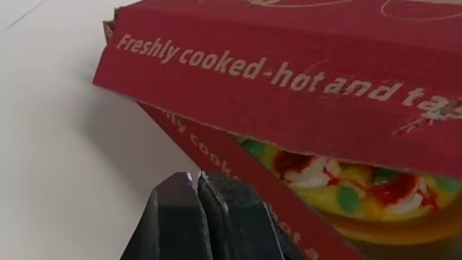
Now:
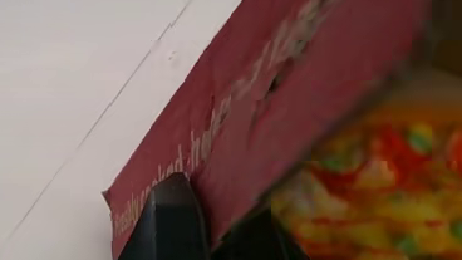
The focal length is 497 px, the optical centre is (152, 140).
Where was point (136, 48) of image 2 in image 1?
out of view
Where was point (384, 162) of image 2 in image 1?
hidden
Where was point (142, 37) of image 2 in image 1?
out of view
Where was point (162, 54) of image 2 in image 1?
out of view
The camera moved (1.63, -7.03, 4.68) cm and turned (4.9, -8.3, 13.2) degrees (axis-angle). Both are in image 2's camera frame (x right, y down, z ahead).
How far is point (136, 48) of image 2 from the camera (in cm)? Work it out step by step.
In image 1: out of view, so can't triangulate
Depth by eye ≈ 37.1 cm
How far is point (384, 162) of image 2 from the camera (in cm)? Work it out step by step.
In image 1: hidden, so can't triangulate
Depth by eye ≈ 22.9 cm
